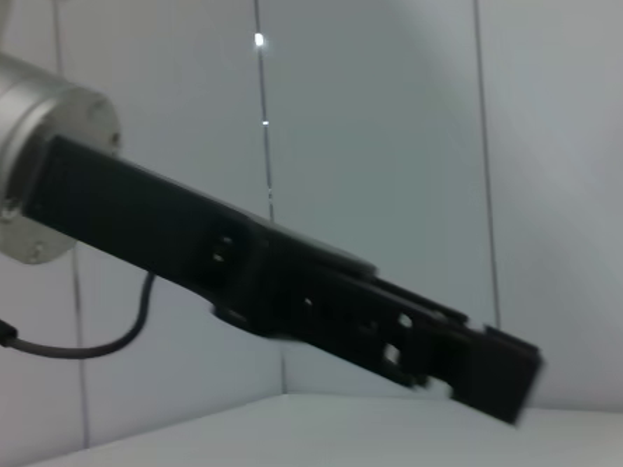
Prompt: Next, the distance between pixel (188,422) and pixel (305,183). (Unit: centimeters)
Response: 40.3 centimeters.

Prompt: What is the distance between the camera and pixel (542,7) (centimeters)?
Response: 110.1 centimeters.

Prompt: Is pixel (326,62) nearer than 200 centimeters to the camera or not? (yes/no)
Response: Yes.

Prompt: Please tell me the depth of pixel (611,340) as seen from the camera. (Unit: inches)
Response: 42.1 inches.

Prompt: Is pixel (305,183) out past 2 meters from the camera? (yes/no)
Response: No.

